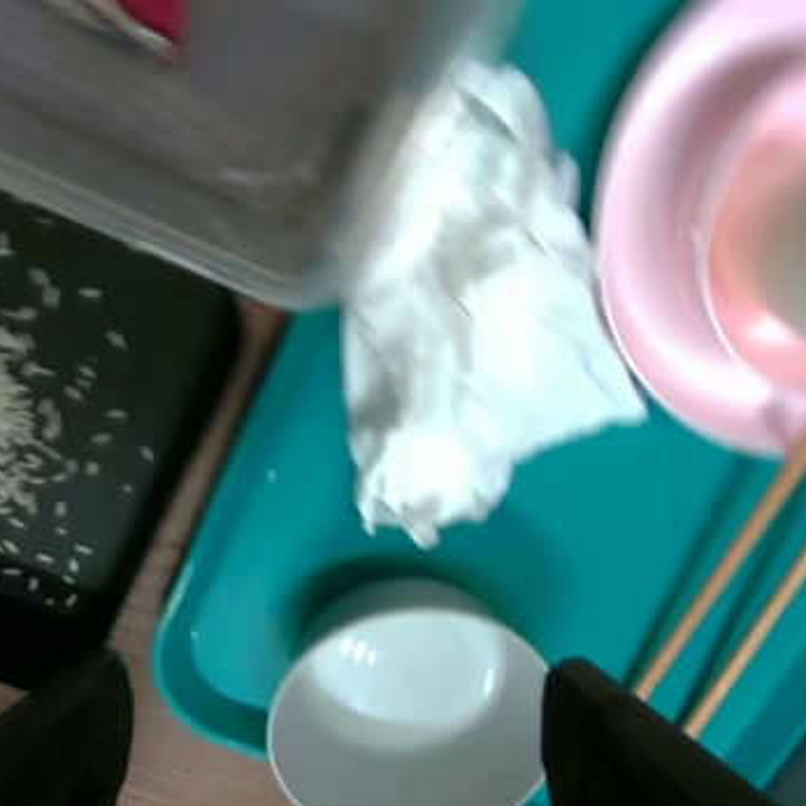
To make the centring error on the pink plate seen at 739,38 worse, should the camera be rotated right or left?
left
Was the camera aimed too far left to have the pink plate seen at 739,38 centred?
yes
